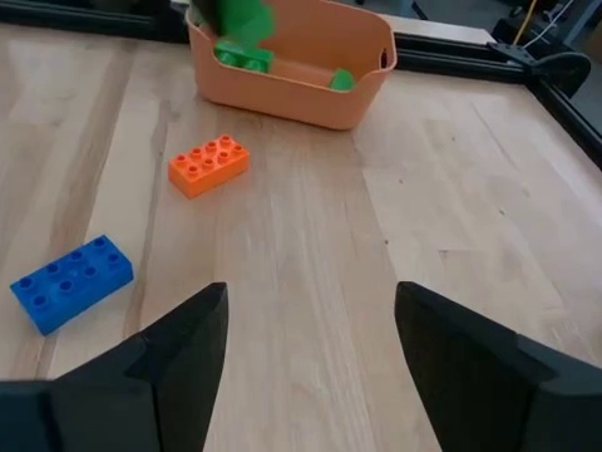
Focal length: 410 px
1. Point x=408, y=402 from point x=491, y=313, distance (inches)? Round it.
4 in
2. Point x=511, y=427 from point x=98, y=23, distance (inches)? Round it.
22 in
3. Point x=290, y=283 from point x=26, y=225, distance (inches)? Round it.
8 in
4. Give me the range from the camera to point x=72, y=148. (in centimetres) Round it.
34 cm
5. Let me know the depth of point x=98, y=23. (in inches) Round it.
18 in
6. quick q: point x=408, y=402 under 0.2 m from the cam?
no
